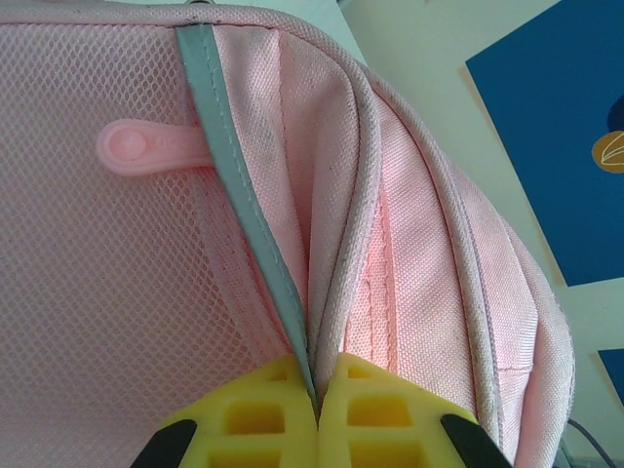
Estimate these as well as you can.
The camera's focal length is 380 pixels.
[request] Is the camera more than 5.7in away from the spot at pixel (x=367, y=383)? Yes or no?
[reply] no
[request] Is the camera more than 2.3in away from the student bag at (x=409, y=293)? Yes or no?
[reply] yes
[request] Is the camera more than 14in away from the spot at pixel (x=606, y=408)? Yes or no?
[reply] yes
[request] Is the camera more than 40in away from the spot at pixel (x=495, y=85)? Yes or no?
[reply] no
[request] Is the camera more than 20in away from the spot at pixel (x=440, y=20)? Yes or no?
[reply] yes
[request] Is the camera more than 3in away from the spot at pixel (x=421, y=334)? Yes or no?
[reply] yes
